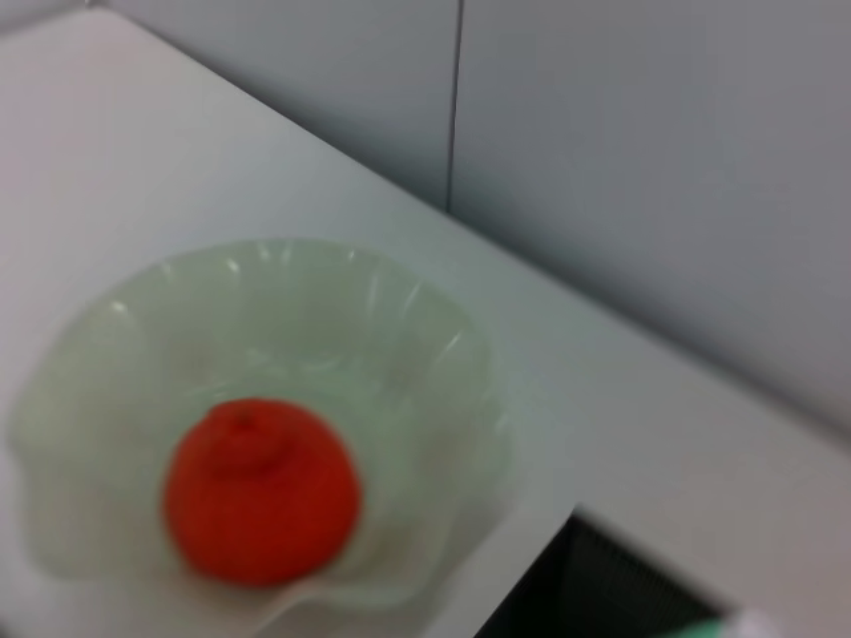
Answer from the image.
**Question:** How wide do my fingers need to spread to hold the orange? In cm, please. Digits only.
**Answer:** 8.3

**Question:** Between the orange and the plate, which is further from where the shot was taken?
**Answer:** plate

